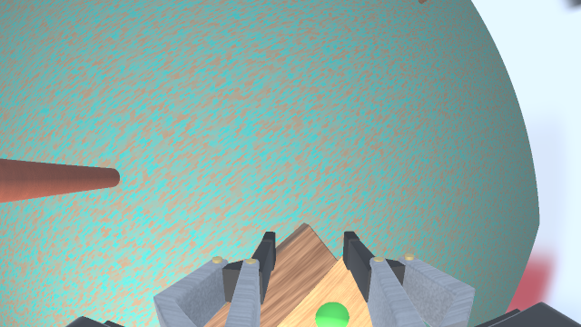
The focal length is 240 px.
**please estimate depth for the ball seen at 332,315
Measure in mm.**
378

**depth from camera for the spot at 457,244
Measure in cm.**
181.4

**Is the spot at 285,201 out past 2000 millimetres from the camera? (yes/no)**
no

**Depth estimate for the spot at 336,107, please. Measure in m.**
1.379

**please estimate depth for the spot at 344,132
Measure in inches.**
54.7

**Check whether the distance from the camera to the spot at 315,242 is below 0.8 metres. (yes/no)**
yes

